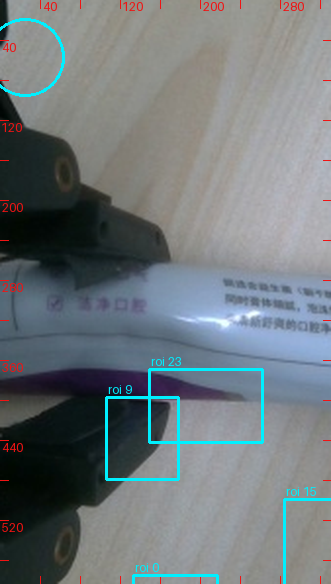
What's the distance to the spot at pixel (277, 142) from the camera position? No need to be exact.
12 cm
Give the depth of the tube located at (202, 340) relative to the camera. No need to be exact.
8 cm
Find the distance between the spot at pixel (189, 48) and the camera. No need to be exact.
12 cm
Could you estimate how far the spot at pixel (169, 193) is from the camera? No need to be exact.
12 cm
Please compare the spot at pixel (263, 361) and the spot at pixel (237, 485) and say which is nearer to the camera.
the spot at pixel (263, 361)
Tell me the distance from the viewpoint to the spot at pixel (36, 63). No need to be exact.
12 cm
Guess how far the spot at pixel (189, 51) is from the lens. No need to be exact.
12 cm
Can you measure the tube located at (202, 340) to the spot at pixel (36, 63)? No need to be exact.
10 cm
